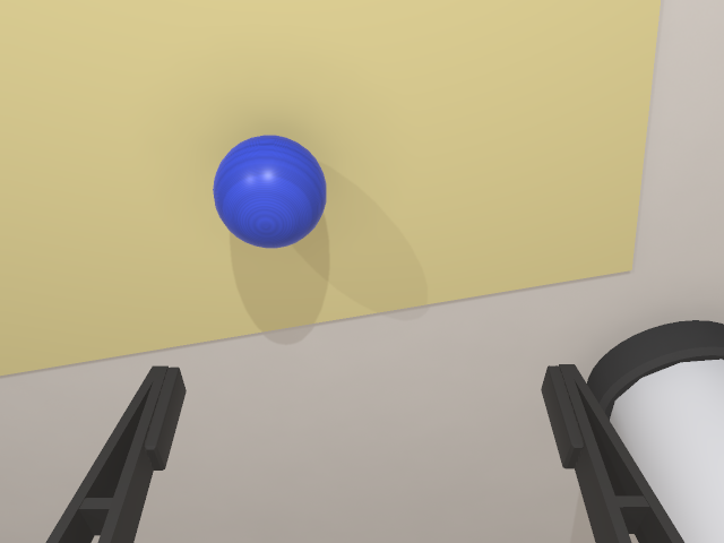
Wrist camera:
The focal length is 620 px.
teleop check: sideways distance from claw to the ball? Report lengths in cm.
3.2 left

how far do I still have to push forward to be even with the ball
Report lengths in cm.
10.3

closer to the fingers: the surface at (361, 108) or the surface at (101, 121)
surface at (361, 108)

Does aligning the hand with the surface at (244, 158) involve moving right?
No.

